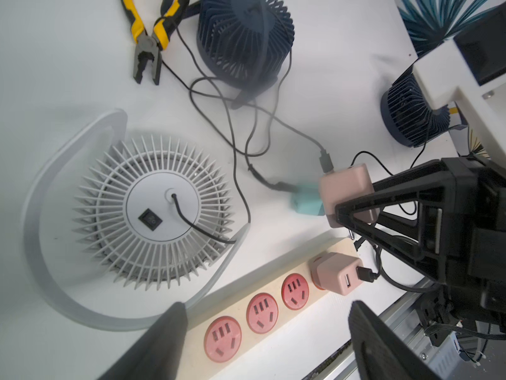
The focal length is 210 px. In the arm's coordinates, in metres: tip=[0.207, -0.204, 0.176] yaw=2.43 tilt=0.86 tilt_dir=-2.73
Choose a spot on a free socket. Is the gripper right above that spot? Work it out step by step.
Free socket: at (222, 338)
Where the gripper would land: (215, 284)
Error right in the image: about 0.018 m
Error up in the image: about -0.050 m
Image right, in the arm's axes = (cos(yaw), sin(yaw)) = (cos(2.43), sin(2.43)) = (-0.757, 0.653)
Image up, in the arm's axes = (-sin(yaw), cos(yaw)) = (-0.653, -0.757)
Move = error right * image right + error up * image up = 0.018 * (-0.757, 0.653) + (-0.050) * (-0.653, -0.757) = (0.019, 0.050) m
New position = tip + move = (0.207, -0.204) + (0.019, 0.050) = (0.226, -0.154) m
Length of the move = sqrt(0.019^2 + 0.050^2) = 0.053 m
Lined up (within 0.02 m)? 0.053 >= 0.02, so no
